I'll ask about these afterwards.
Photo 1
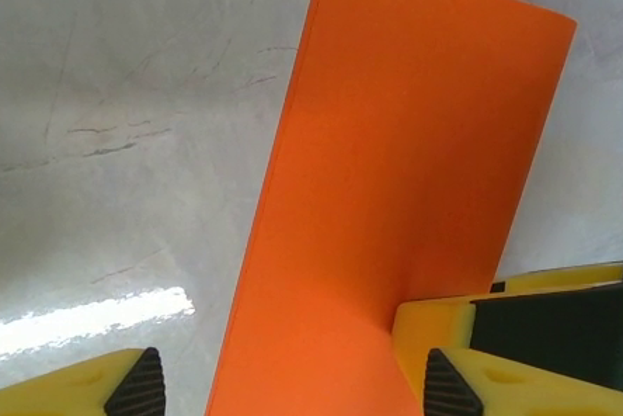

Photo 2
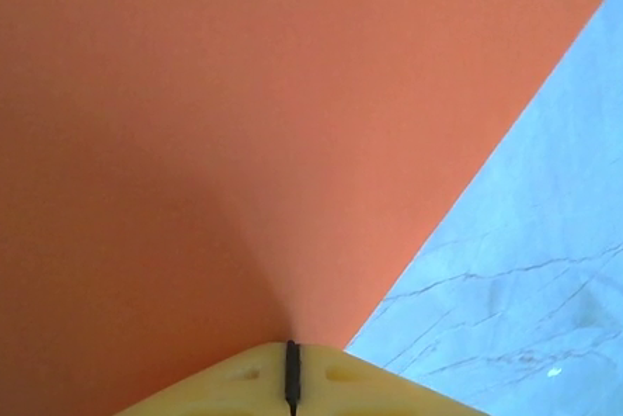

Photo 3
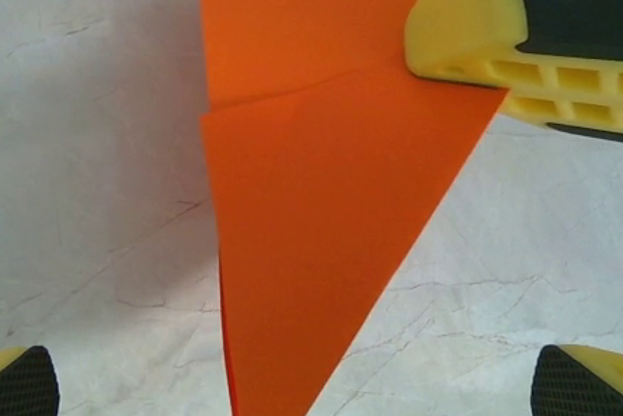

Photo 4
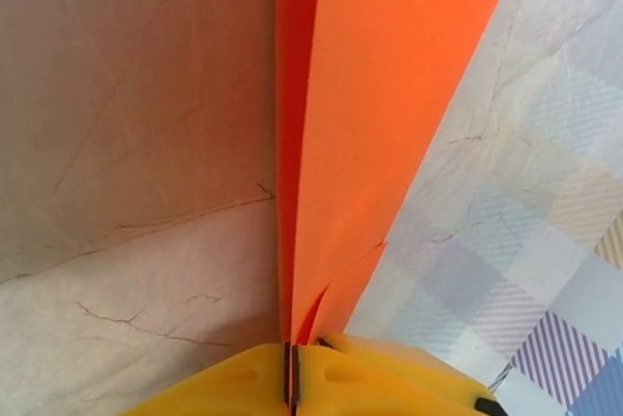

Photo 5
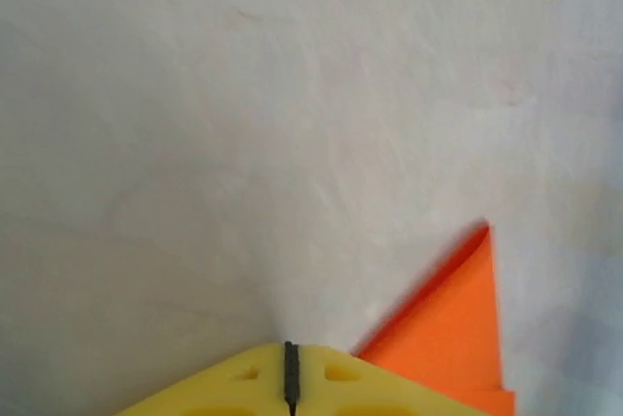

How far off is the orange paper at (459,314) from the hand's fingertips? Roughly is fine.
59 millimetres
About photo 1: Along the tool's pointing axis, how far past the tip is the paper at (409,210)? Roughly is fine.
80 millimetres
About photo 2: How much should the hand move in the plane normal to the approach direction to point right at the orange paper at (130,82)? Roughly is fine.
Left 19 millimetres, up 54 millimetres
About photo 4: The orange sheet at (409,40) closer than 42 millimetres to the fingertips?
Nope
